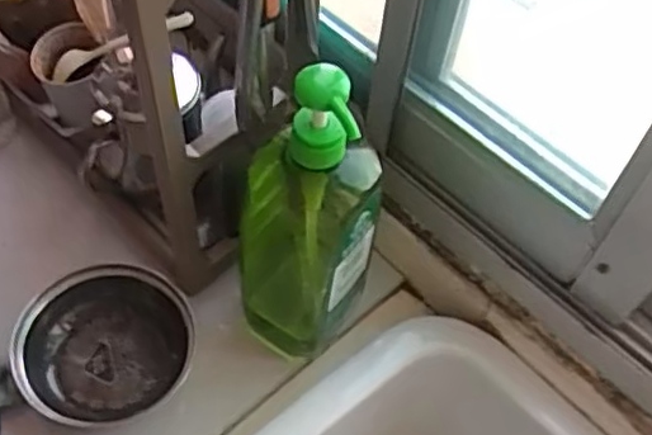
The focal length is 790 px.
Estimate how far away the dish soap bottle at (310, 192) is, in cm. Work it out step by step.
Edges: (337, 66), (284, 355)
Physical span ≈ 21.9 cm
Span in the image = √((337 - 284)² + (355 - 66)²) = 294 px
Depth = focal length × physical span / span in the image = 790 × 21.9 / 294 = 58.8 cm
